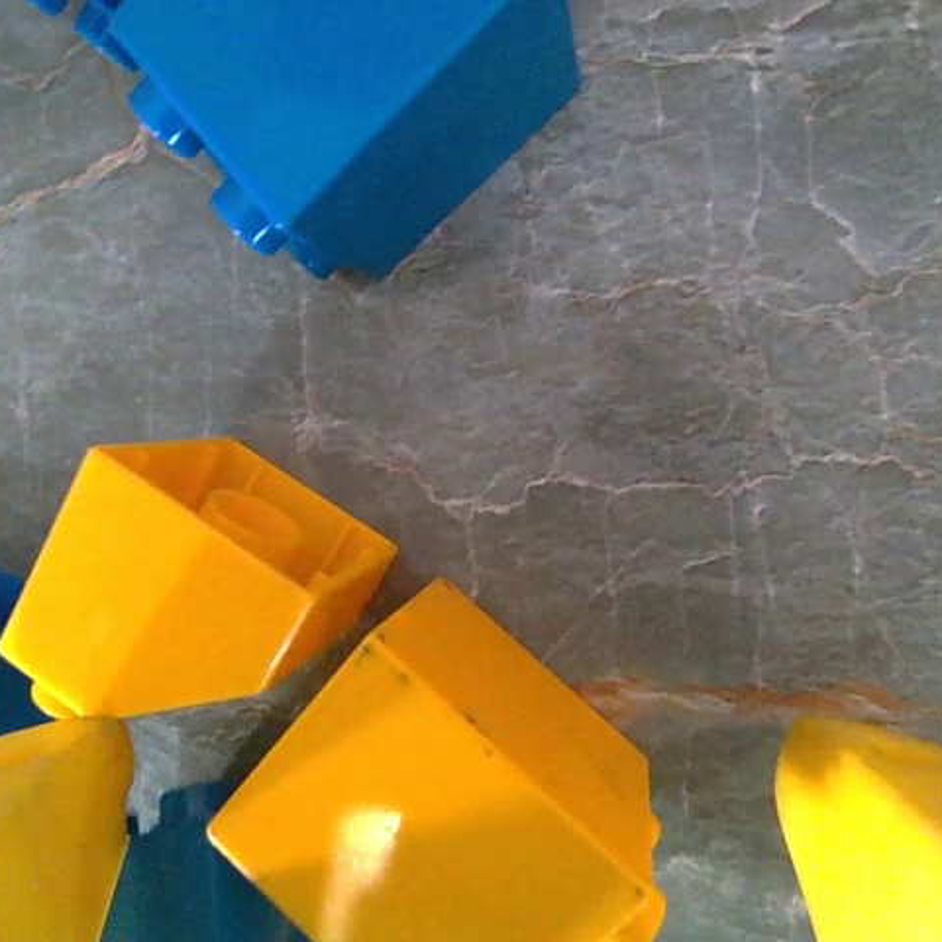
With sorted(objs, key=lambda o: -o.x), would the orange lego at pixel <197, 574> appear after or before a detection at the image's centre column?
After
To get the blue brick at pixel <179, 891> centred in the shot as soon as possible, should the camera turn left or right?
Left
Suppose the orange lego at pixel <197, 574> gets nudged to the right in the picture; would it end up more centred?
Yes
In a NumPy image array indexed as img[row, col] with row 0 at the top, is the row index of the blue brick at pixel <179, 891> larger than that of the orange lego at pixel <197, 574>?
Yes
